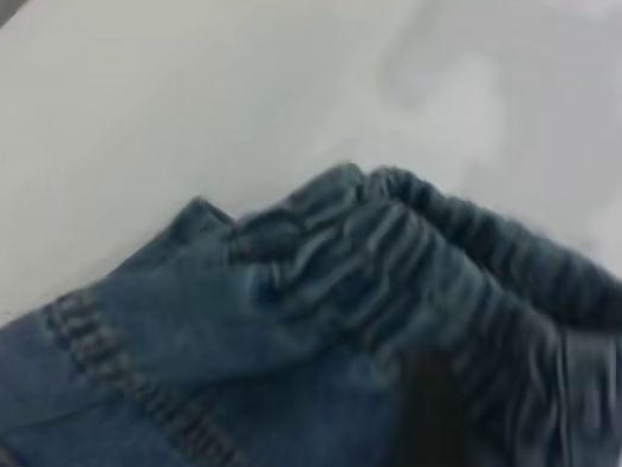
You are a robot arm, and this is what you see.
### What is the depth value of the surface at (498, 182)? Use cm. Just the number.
40.8

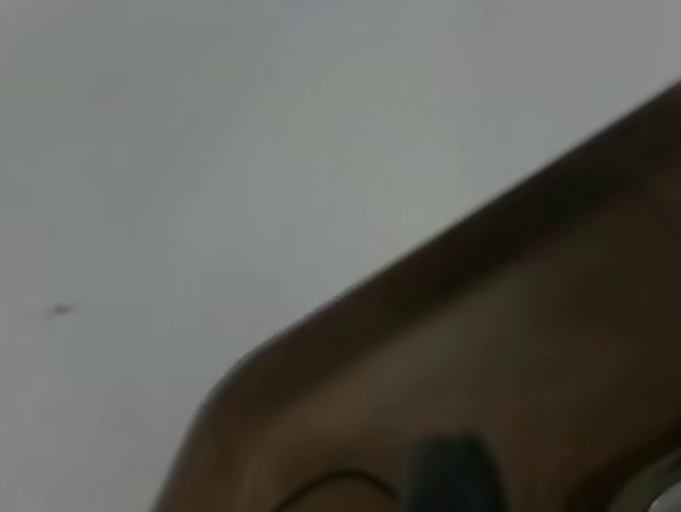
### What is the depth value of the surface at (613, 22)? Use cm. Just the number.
33.9

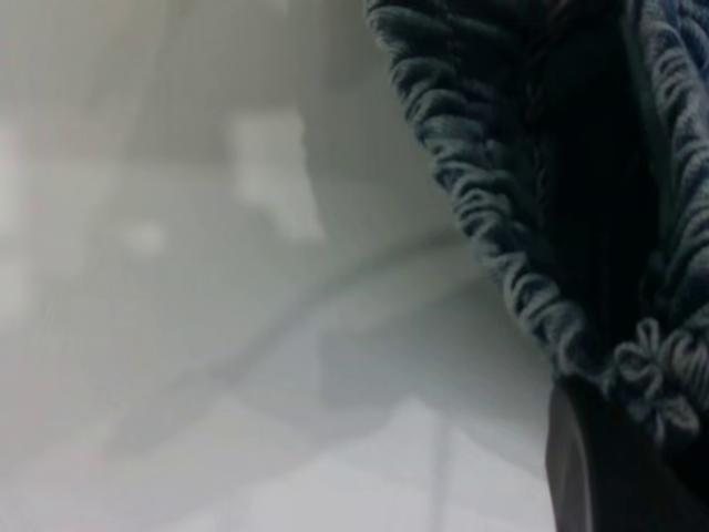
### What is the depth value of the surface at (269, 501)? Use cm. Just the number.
24.4

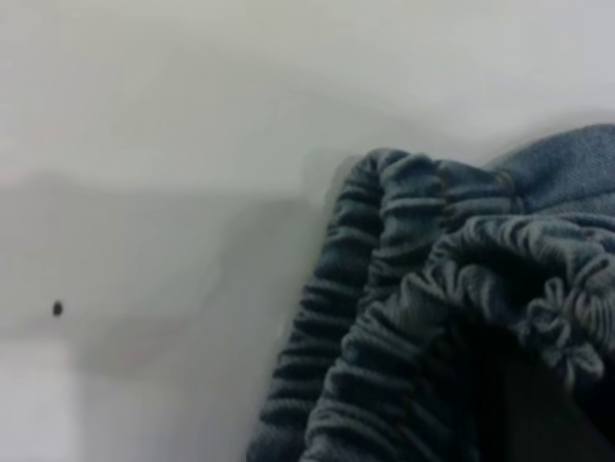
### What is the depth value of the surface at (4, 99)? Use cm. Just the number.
20.6

